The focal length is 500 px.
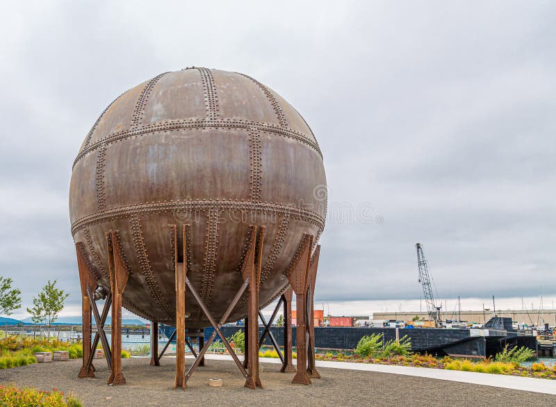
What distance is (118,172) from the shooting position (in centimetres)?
1100

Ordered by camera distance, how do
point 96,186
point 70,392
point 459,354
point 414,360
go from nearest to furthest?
point 70,392 → point 96,186 → point 414,360 → point 459,354

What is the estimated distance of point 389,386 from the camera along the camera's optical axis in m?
11.8

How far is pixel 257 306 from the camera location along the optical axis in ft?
35.8

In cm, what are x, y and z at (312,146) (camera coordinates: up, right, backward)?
(144, 87, -1262)

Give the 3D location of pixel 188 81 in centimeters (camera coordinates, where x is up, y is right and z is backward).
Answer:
(290, -213, -1191)

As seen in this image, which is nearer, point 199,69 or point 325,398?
point 325,398

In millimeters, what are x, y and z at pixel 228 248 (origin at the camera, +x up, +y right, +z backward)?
(-973, -1087, -10922)

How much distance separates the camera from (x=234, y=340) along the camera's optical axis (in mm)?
23984

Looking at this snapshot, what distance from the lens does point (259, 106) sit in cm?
1171

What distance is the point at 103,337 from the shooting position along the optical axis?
12008mm

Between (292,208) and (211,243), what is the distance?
6.70ft

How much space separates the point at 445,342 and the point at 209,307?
3218cm

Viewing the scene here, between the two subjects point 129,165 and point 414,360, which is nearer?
point 129,165

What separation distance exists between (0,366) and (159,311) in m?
6.47

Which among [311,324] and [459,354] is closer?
[311,324]

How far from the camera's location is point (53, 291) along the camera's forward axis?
32438 mm

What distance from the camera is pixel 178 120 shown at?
11.0 m

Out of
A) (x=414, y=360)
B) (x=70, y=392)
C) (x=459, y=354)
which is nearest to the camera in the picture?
(x=70, y=392)

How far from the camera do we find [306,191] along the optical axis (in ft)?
38.8

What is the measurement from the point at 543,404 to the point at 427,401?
7.12ft

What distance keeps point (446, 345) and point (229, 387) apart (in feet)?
106

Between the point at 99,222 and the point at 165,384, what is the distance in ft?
12.9
